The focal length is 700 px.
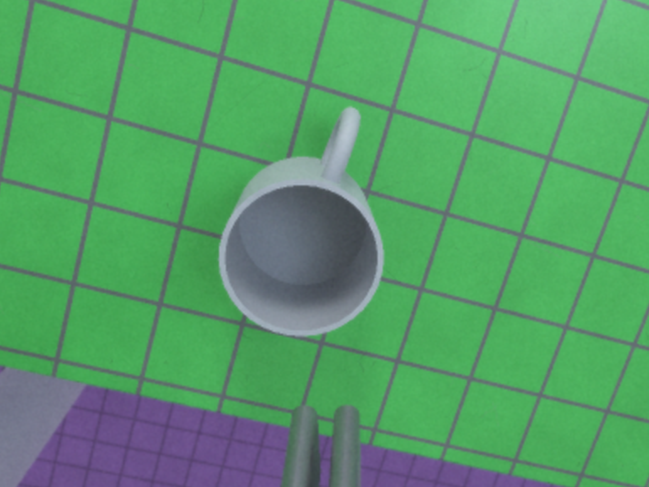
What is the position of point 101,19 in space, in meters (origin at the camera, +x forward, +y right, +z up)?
(0.397, -0.120, 0.122)

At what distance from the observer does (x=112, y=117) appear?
41.1cm

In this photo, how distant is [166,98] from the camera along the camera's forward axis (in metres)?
0.408

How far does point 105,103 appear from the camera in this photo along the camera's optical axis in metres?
0.409

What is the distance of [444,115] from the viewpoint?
41.3 centimetres

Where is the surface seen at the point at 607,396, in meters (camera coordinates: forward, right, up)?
(0.463, 0.193, -0.105)

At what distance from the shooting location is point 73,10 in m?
0.396

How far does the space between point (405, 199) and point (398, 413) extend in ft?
0.472

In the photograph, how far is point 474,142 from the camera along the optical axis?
16.43 inches

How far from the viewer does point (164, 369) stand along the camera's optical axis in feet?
1.479

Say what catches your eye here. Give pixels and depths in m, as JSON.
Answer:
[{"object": "mug", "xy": [304, 241], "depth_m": 0.427}]

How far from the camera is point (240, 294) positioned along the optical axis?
0.365 m
